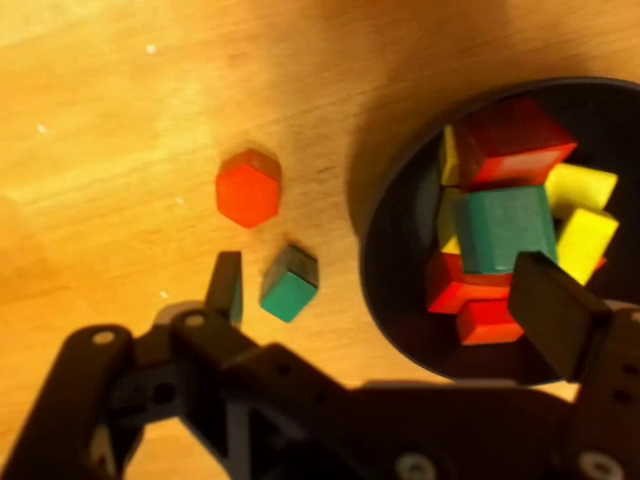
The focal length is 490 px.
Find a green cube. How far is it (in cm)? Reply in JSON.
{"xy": [290, 282], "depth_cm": 28.4}
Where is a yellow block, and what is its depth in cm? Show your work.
Position in the image: (587, 234)
Endpoints: (560, 231), (602, 253)
Size in the image = √((602 - 560)² + (253 - 231)²) = 47 px
Real size ≈ 2.2 cm
Depth = focal length × real size / size in the image = 490 × 2.2 / 47 = 22.9 cm
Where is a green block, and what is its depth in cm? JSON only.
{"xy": [503, 217], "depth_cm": 22.6}
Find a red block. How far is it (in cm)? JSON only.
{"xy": [485, 322], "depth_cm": 27.3}
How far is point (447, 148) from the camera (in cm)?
24.9
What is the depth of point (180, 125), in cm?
28.1
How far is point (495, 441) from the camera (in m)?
0.081
